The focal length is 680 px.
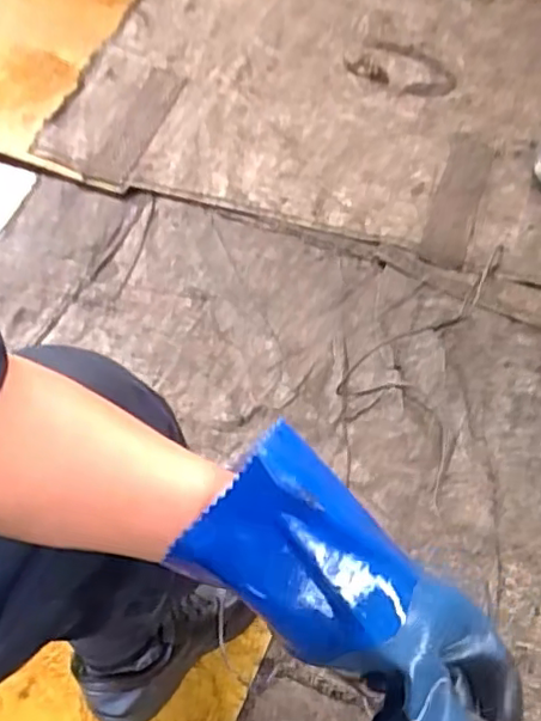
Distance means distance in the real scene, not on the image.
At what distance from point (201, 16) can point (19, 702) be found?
1.27 m

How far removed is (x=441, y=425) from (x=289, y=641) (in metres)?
0.63

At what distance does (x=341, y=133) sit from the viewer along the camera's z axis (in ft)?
4.25

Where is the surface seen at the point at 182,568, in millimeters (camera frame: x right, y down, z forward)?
(-47, 114, 364)

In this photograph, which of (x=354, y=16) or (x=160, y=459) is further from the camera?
(x=354, y=16)

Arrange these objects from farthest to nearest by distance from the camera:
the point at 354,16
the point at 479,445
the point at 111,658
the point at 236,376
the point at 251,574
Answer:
1. the point at 354,16
2. the point at 236,376
3. the point at 479,445
4. the point at 111,658
5. the point at 251,574

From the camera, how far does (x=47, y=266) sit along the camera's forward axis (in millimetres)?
1170

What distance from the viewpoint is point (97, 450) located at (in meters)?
0.35

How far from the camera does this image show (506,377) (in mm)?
962

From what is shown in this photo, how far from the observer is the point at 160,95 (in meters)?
1.40

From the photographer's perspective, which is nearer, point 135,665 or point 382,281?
point 135,665

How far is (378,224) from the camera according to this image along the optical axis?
1.17 m

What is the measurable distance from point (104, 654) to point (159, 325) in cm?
54.2

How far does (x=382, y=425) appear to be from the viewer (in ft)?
3.11

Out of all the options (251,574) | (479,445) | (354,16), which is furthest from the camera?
(354,16)

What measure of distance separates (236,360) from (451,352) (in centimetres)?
31.1

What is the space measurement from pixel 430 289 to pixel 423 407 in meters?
0.21

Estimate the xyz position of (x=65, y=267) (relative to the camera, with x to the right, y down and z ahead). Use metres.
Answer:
(-0.296, -0.116, 1.173)

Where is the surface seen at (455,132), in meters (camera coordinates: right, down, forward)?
(0.330, -0.372, 1.278)

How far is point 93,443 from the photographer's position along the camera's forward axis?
1.155ft

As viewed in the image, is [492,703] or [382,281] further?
[382,281]

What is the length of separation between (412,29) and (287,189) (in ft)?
1.63

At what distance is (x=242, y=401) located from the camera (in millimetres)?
1003
